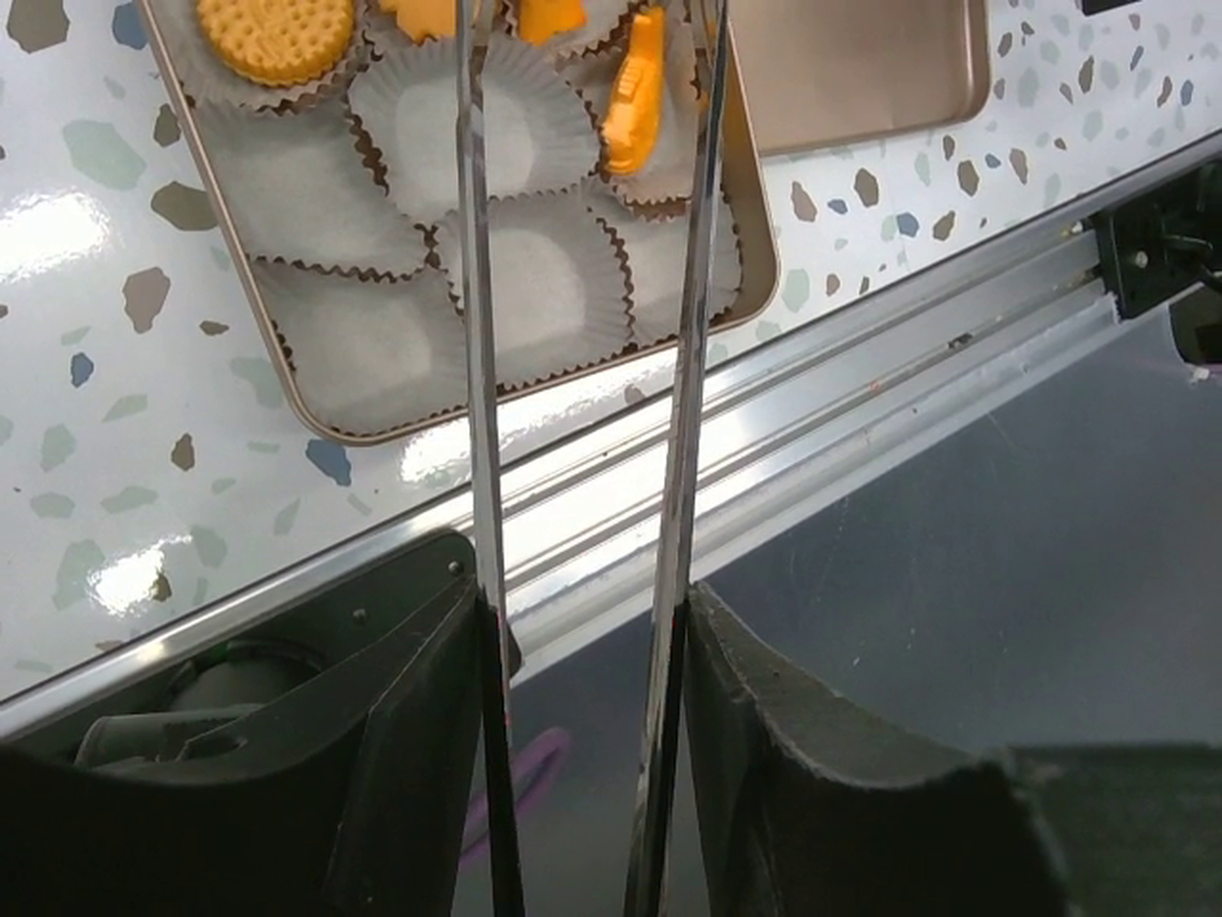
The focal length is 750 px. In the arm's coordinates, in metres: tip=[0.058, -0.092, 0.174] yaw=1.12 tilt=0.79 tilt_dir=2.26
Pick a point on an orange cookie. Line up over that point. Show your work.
Orange cookie: pixel (281, 42)
Going straight down, the gripper lands at: (432, 470)
Offset right in the picture ~ -0.049 m
Offset up in the picture ~ 0.145 m
Picture right, in the arm's axes = (cos(yaw), sin(yaw)) = (cos(1.12), sin(1.12)) = (0.436, 0.900)
Picture up, in the arm's axes = (-sin(yaw), cos(yaw)) = (-0.900, 0.436)
Move = offset right * picture right + offset up * picture up = -0.049 * (0.436, 0.900) + 0.145 * (-0.900, 0.436) = (-0.152, 0.019) m
New position = tip + move = (0.058, -0.092) + (-0.152, 0.019) = (-0.094, -0.073) m
Length of the move = sqrt((-0.152)**2 + 0.019**2) = 0.153 m
Lined up to begin with (within 0.02 m)? 0.153 >= 0.02, so no
